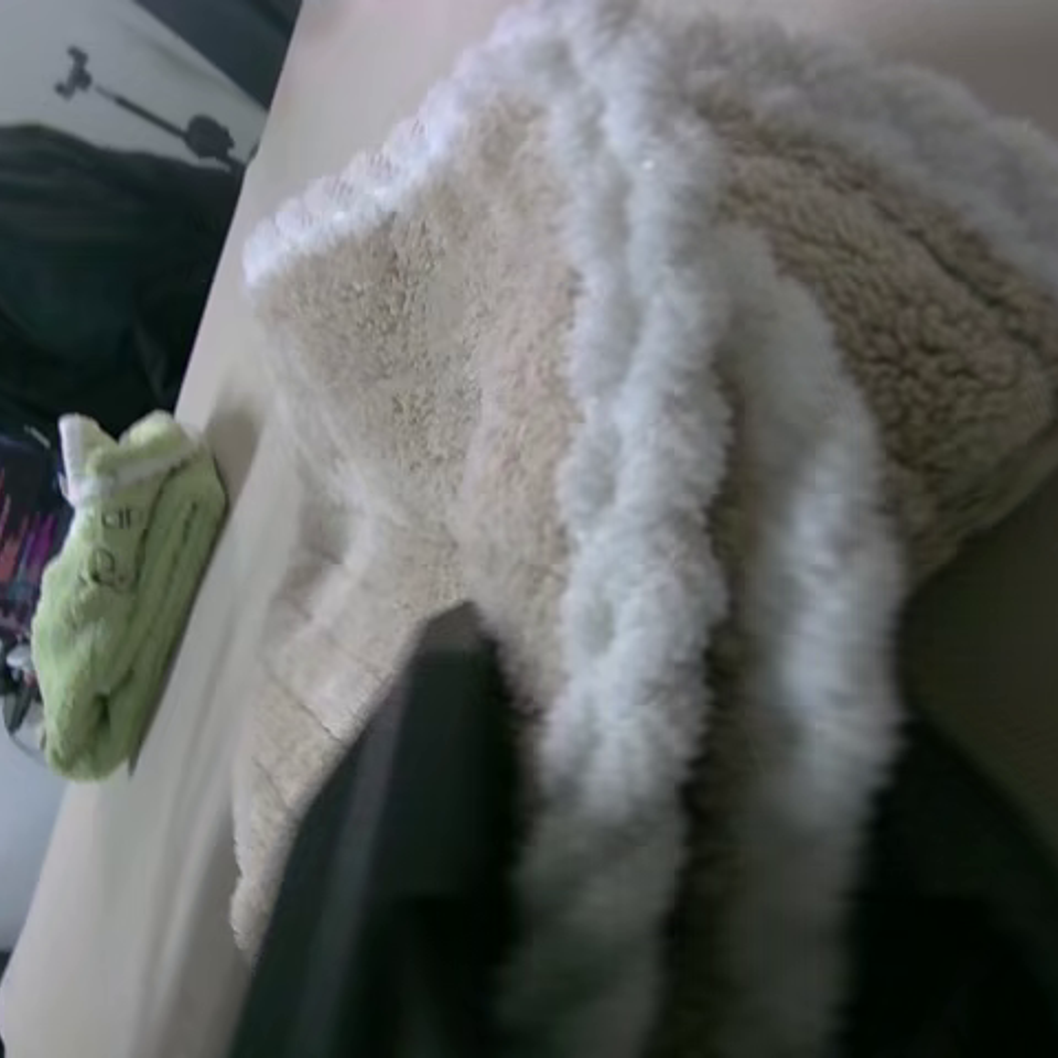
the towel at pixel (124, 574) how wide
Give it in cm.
It's about 6.6 cm across.
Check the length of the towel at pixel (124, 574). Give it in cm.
16.5 cm, roughly.
